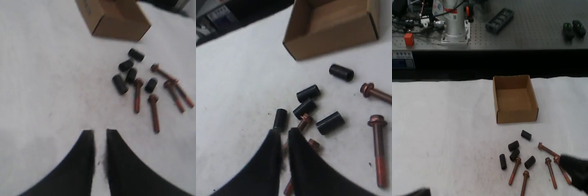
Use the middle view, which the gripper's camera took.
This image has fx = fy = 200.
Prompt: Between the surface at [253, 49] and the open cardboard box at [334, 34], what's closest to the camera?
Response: the open cardboard box at [334, 34]

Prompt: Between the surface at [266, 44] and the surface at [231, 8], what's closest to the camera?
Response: the surface at [266, 44]

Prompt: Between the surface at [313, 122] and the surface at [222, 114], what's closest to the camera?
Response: the surface at [313, 122]

